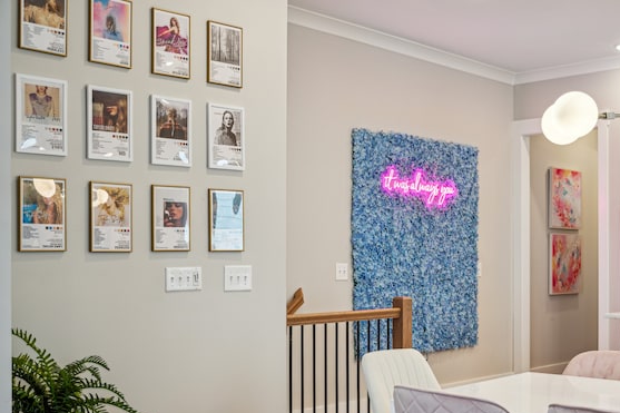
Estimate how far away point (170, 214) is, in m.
3.57
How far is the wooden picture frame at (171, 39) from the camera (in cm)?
358.0
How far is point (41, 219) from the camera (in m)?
3.17
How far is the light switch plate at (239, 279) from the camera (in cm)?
382.8
